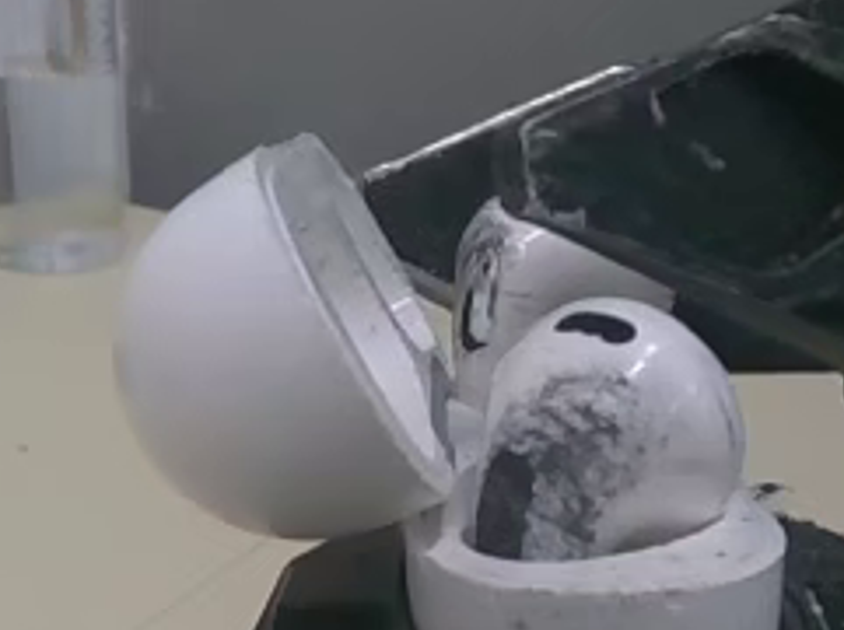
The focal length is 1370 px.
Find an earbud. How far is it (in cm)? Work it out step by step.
Pixel: (614, 425)
Opposite edges: (484, 420), (745, 449)
Span in the image = sqrt((745 - 484)^2 + (449 - 420)^2) = 263 px
Actual span: about 1.4 cm
Distance from the camera = focal length * actual span / span in the image = 1370 * 1.4 / 263 = 7.3 cm
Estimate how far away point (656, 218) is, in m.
0.083
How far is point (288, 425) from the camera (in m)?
0.074
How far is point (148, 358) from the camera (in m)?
0.077
